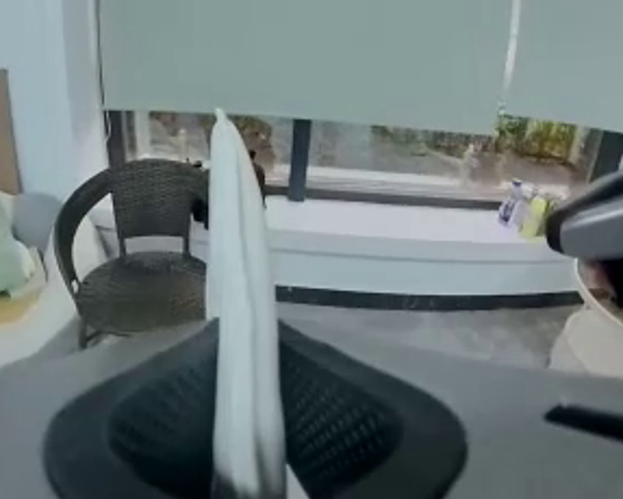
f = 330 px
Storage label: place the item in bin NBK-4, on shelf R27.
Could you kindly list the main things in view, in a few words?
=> Wicker chair, window, blinds, bottles, white cloth-like item, black mesh object
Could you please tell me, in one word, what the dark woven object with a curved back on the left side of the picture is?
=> Chair
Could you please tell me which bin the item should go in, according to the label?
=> The item should go in bin NBK-4.
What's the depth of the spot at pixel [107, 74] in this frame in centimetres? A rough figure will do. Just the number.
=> 77
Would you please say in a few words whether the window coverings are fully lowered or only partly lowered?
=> Only partly lowered
